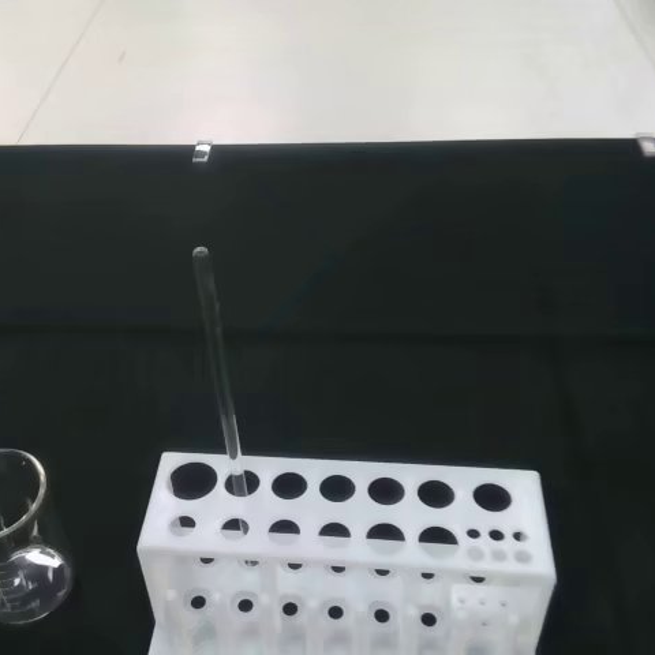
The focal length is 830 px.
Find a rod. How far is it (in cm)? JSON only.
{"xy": [217, 366], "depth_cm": 46.0}
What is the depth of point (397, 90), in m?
2.28
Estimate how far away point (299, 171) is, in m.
0.94
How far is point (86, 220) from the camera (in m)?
0.89
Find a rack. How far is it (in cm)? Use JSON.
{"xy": [347, 560], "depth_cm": 45.6}
